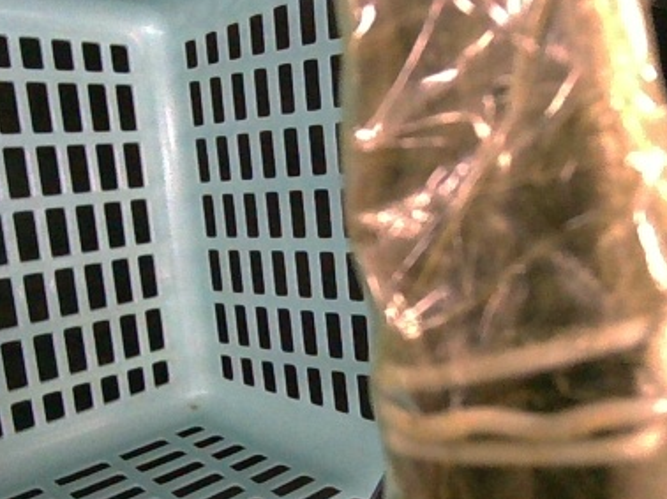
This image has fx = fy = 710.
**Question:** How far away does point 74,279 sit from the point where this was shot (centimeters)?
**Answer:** ~32.3 cm

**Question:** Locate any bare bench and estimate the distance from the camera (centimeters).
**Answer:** This photo doesn't show any bare bench.

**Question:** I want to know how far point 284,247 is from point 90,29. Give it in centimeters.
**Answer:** ~13.1 cm

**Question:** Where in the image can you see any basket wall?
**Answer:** 22,200

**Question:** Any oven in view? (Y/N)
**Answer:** N

